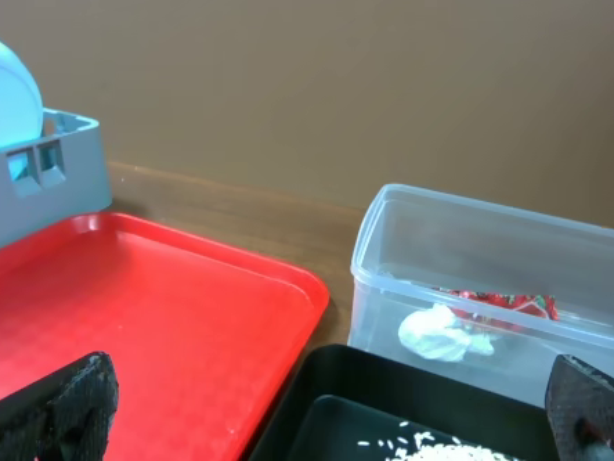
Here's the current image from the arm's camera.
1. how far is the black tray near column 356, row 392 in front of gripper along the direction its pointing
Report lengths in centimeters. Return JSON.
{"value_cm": 16.8}
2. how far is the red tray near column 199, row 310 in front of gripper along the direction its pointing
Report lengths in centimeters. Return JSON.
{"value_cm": 24.7}
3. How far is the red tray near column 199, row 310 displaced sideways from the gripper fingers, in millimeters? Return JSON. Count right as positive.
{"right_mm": -117}
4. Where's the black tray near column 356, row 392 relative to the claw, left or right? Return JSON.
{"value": "right"}
